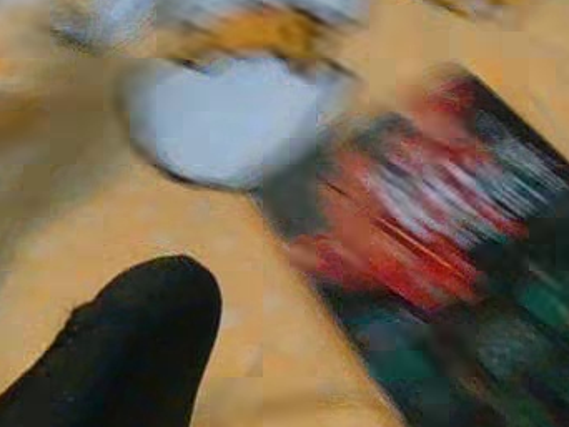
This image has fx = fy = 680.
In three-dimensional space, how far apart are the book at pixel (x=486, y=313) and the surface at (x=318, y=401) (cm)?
about 7.9 cm
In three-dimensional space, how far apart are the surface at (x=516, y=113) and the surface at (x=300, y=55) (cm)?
about 14.8 cm
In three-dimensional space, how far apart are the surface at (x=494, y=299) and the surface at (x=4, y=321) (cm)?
about 21.9 cm
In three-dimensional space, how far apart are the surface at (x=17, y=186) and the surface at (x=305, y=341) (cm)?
about 16.8 cm
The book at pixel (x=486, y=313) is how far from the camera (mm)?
about 279 mm
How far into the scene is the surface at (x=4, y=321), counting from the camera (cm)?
about 32.4 cm
